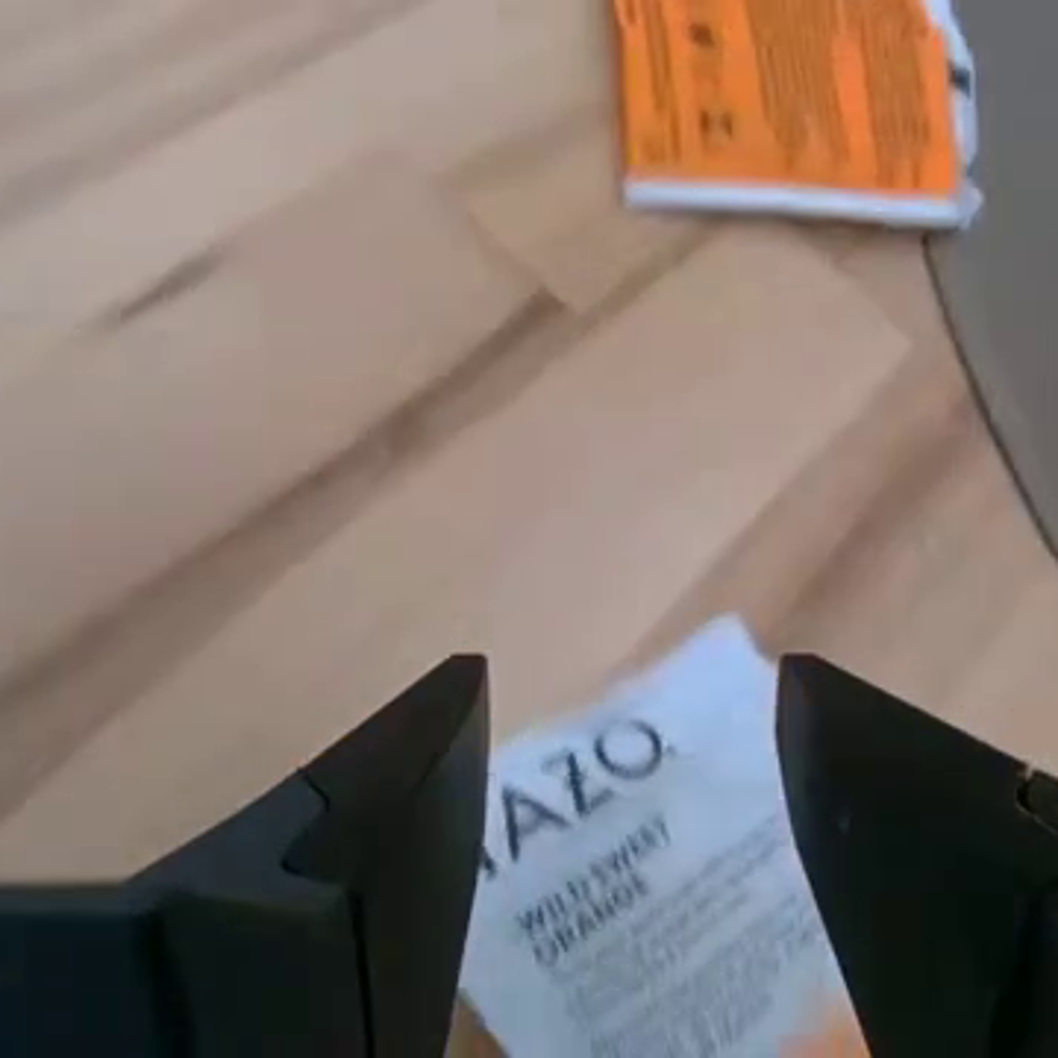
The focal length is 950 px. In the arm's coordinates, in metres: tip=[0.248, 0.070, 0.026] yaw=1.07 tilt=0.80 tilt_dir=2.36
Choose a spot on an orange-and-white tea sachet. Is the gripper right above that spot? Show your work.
Orange-and-white tea sachet: pixel (665, 900)
Spot straight below the gripper: (559, 753)
Error right in the image ≈ 0.016 m
Error up in the image ≈ -0.020 m
Image right, in the arm's axes = (cos(yaw), sin(yaw)) = (cos(1.07), sin(1.07)) = (0.480, 0.877)
Image up, in the arm's axes = (-sin(yaw), cos(yaw)) = (-0.877, 0.480)
Move = error right × image right + error up × image up = 0.016 × (0.480, 0.877) + (-0.020) × (-0.877, 0.480) = (0.025, 0.004) m
New position = tip + move = (0.248, 0.070) + (0.025, 0.004) = (0.273, 0.074) m
Distance to move = √(0.025² + 0.004²) = 0.025 m
Lined up (within 0.02 m)? 0.025 ≥ 0.02, so no
